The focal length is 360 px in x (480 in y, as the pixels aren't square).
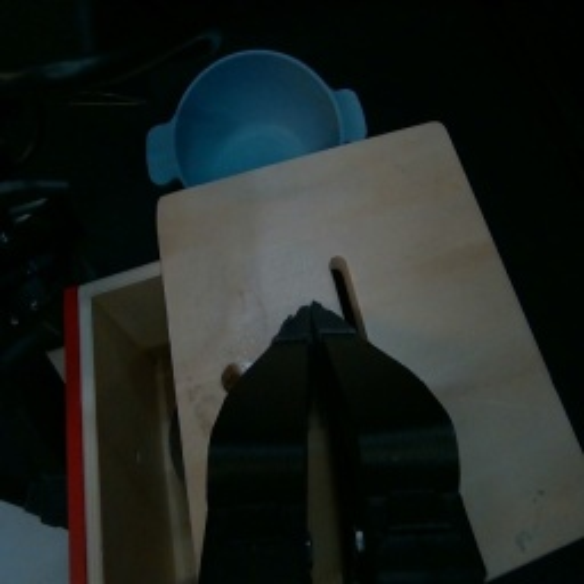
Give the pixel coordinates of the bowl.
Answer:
(252, 115)

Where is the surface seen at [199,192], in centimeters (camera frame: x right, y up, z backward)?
(-3.9, 3.2, -15.3)

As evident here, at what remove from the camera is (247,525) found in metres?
0.07

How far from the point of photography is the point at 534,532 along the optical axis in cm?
12.7

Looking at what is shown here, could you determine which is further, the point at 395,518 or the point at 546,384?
the point at 546,384

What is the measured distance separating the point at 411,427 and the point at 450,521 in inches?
0.57

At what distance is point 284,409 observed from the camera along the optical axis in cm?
8.1

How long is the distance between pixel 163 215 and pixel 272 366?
0.269 feet

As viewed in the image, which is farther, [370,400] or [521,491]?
[521,491]

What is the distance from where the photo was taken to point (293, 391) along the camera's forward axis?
88 mm

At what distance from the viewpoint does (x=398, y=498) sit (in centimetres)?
7.2

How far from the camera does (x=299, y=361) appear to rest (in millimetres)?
101

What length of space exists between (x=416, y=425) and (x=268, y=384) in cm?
3.6

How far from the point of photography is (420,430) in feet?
0.24

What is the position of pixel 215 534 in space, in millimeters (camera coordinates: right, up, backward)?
(-14, -35, -69)

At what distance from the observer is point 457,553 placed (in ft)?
0.21

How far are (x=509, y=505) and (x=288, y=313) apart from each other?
9.7cm

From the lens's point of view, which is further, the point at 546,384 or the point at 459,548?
the point at 546,384

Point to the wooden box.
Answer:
[423,252]
